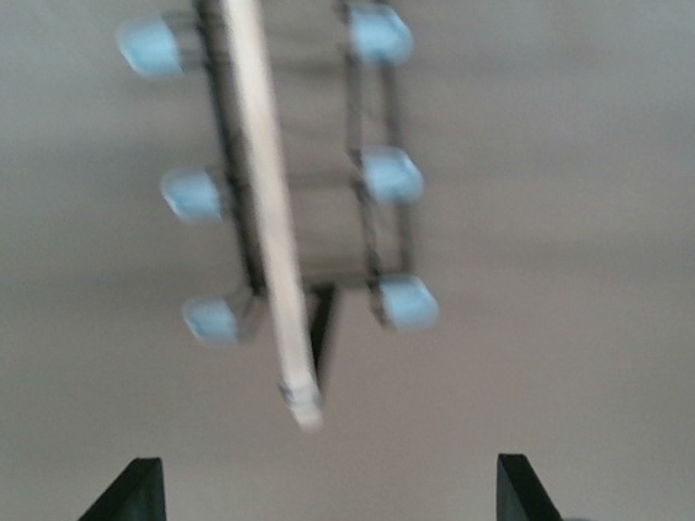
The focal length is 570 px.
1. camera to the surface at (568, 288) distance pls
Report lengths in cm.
Maybe 45.5 cm.
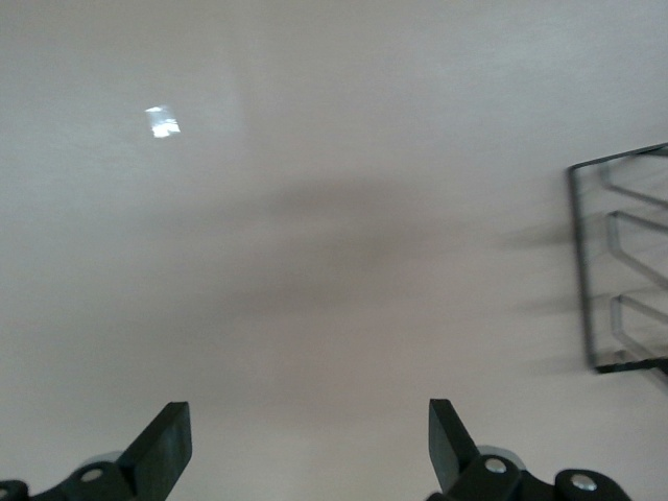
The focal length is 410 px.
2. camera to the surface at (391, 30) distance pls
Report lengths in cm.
Maybe 37.1 cm.
